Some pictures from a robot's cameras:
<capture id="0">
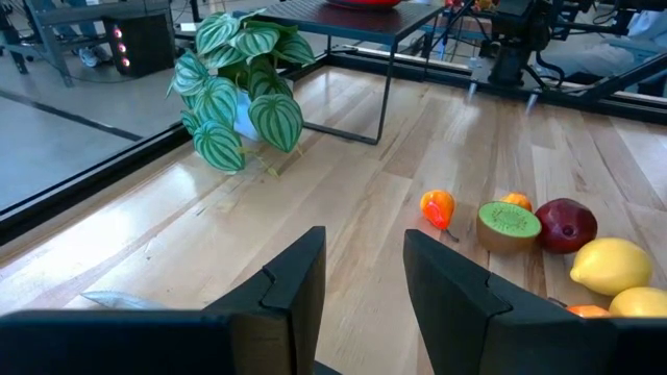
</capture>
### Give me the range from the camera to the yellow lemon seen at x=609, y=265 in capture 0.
25 centimetres.

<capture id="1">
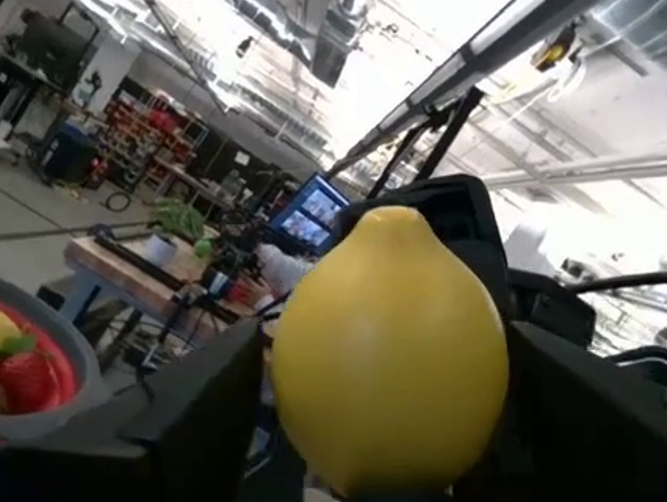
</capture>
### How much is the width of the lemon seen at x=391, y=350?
4 centimetres.

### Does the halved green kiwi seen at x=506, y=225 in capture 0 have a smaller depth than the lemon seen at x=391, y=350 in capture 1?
No.

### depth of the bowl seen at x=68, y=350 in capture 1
39 centimetres.

